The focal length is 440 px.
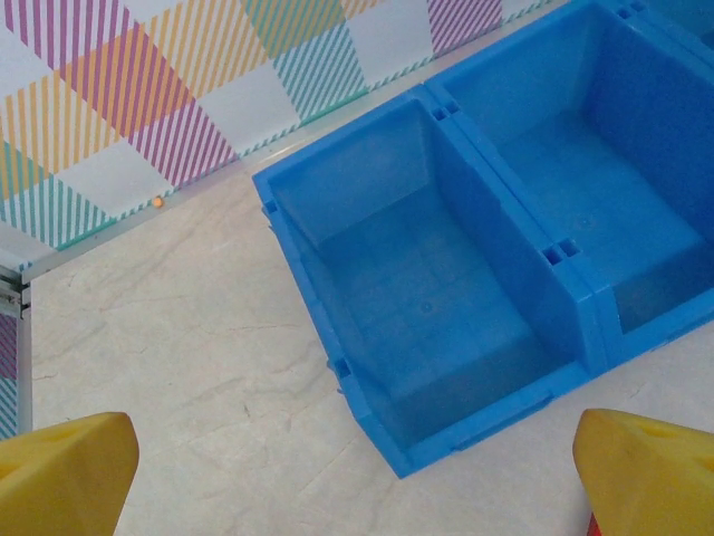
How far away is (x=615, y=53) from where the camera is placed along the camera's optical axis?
33.4 cm

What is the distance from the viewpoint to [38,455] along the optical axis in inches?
2.78

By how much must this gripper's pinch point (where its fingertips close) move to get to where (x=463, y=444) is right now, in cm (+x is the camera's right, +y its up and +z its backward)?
(7.5, -8.2, -19.9)

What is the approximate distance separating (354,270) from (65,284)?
0.35m

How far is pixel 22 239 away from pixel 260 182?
36.9 centimetres

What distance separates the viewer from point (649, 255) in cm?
34.8

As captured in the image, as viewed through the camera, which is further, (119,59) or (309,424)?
(119,59)

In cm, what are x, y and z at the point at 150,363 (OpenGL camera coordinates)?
(-19.8, -9.3, -43.0)

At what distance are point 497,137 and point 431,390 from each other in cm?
24.0

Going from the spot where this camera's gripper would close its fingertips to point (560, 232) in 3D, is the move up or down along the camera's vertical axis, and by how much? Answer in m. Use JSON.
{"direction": "up", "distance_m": 0.057}

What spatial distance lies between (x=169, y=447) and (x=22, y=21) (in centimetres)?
37.4

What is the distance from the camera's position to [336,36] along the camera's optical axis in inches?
17.89

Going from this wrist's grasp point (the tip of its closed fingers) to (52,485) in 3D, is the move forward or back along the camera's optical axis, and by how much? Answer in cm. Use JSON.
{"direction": "back", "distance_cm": 2.4}

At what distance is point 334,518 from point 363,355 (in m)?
0.13

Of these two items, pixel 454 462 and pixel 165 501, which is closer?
pixel 454 462

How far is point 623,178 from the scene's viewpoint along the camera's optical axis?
1.243ft

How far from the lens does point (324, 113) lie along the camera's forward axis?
527 millimetres

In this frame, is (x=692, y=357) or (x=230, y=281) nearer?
(x=692, y=357)

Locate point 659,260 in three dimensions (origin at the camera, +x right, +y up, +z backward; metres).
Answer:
(0.245, 0.007, -0.344)

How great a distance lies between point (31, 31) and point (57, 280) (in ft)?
0.89

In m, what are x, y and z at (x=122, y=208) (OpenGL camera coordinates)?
(-0.280, 0.075, -0.534)

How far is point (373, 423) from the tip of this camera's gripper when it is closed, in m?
0.17

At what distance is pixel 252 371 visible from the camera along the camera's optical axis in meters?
0.40

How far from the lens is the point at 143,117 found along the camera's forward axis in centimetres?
45.0

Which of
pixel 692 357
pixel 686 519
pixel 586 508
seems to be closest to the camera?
pixel 686 519

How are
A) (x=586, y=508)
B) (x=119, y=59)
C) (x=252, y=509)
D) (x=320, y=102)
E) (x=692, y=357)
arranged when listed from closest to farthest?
(x=586, y=508) < (x=692, y=357) < (x=252, y=509) < (x=119, y=59) < (x=320, y=102)

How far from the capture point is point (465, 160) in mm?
301
